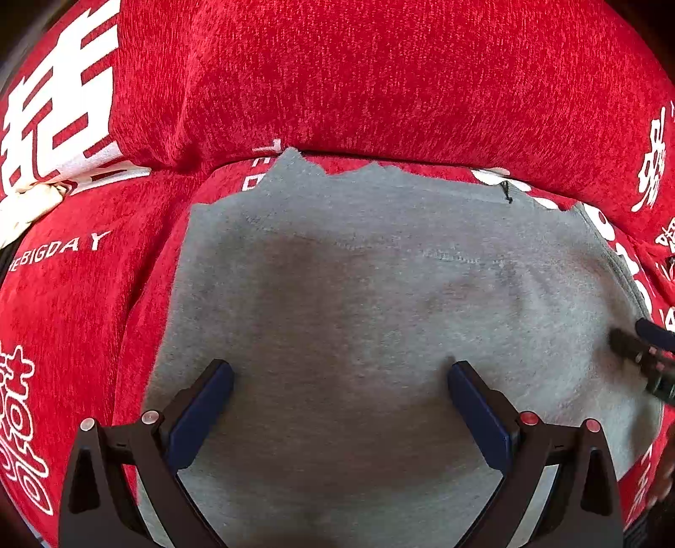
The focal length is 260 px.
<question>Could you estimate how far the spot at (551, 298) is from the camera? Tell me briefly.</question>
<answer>Depth: 140 mm.</answer>
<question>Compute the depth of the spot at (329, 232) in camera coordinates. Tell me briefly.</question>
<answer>156 mm or so.</answer>
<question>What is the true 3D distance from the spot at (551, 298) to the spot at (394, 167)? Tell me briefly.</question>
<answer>Just about 166 mm.</answer>
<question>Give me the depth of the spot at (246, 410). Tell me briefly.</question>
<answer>Somewhere near 107 mm.</answer>
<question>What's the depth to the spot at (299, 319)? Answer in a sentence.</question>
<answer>I'd estimate 130 mm.</answer>
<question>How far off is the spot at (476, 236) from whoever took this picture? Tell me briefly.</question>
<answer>Close to 166 mm.</answer>
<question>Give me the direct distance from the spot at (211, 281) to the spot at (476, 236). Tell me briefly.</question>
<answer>Estimated: 178 mm.</answer>
